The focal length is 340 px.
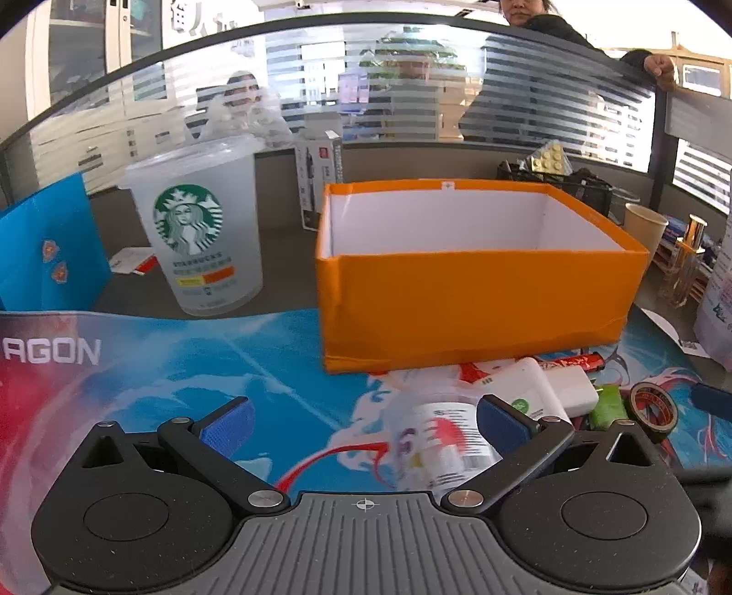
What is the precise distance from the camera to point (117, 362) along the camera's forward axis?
0.930 feet

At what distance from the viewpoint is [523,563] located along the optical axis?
4.1 centimetres

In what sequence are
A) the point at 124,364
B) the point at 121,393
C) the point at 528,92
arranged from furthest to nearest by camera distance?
the point at 528,92 → the point at 124,364 → the point at 121,393

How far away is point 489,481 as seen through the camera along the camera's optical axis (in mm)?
64

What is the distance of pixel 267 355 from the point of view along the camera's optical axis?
296mm

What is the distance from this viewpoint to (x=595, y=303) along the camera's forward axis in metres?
0.247

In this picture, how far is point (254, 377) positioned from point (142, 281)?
1.002 ft

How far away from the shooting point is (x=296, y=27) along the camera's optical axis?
0.366 meters

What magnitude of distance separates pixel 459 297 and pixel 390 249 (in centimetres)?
20.5

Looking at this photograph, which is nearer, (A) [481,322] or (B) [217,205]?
(A) [481,322]

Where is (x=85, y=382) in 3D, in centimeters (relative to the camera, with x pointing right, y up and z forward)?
(-29.4, -6.9, 26.1)

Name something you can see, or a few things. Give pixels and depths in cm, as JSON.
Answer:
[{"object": "printed mat", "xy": [137, 366], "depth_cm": 28.1}]

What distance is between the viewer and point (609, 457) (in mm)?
63

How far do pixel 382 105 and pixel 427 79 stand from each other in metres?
0.084

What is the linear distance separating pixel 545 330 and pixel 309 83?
18.34 inches

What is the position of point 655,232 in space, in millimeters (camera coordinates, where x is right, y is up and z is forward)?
(415, 121, 351)

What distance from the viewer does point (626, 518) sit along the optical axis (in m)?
0.041

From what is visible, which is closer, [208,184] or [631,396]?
[631,396]
